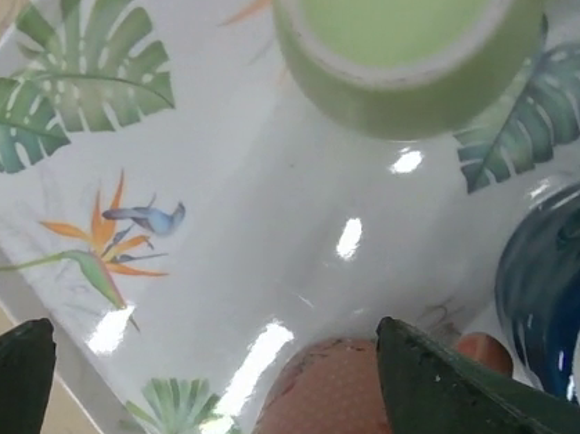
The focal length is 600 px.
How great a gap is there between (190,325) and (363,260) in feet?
0.293

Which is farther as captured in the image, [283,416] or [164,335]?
[164,335]

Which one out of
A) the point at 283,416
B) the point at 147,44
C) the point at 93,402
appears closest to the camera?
the point at 283,416

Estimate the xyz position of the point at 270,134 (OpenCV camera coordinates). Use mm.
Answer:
(-9, -35, 265)

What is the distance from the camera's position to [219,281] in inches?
11.02

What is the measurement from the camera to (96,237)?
293 mm

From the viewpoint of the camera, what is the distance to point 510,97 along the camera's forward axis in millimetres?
243

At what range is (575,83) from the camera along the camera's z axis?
23.8 cm

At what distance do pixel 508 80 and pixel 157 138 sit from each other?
0.521 feet

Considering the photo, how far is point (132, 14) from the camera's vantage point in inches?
10.78

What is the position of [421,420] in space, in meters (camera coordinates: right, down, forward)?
(0.026, 0.040, 0.120)

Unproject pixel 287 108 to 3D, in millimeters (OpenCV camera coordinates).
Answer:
(-2, -46, 262)

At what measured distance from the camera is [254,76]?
264mm

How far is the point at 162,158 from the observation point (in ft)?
0.914

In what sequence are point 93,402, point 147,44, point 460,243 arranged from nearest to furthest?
point 460,243 → point 147,44 → point 93,402

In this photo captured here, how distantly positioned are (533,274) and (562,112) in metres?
0.074

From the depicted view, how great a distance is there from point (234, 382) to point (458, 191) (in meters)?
0.134

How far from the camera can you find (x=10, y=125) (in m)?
0.298

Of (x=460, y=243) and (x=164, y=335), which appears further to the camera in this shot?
(x=164, y=335)

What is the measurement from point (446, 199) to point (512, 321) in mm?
61

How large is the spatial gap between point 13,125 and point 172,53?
9.6 centimetres

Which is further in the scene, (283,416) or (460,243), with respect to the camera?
(460,243)

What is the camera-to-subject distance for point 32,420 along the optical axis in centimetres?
12.6
